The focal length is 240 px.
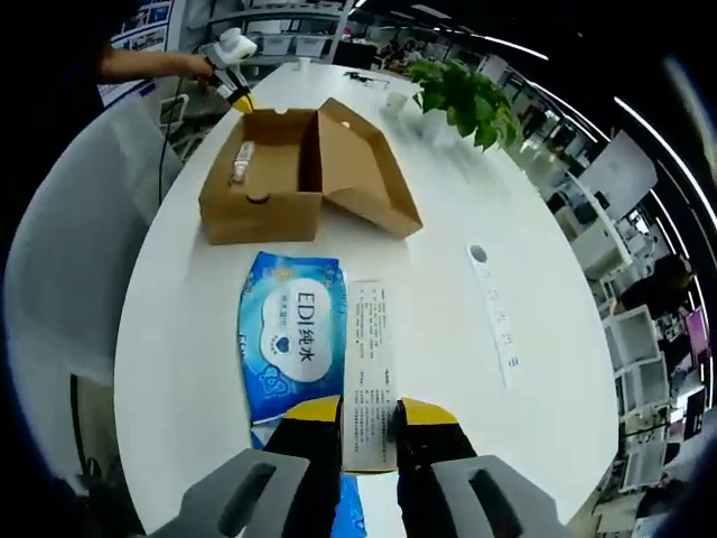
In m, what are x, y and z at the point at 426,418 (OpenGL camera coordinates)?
(0.022, -0.051, -0.081)

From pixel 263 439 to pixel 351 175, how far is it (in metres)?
0.357

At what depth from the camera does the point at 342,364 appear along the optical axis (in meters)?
0.229

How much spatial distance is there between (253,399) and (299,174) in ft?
1.205

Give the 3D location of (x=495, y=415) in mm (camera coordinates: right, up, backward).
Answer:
(185, -188, -276)

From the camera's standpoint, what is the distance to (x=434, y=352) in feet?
0.980

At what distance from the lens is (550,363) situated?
354 mm

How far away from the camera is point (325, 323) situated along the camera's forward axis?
0.794ft

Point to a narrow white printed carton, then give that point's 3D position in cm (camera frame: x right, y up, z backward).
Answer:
[368,370], at (-0.1, -4.2, -11.6)

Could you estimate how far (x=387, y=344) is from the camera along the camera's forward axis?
12.5 cm

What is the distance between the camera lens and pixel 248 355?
20.6cm

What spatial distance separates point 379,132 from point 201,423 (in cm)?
60.3

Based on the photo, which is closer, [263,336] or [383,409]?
[383,409]

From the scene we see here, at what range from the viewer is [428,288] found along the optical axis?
1.133 ft

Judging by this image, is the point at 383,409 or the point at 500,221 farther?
the point at 500,221

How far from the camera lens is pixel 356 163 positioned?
370 millimetres

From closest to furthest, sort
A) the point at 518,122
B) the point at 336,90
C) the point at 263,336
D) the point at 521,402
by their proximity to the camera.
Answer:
1. the point at 263,336
2. the point at 521,402
3. the point at 518,122
4. the point at 336,90

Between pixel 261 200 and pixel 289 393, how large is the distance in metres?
0.210
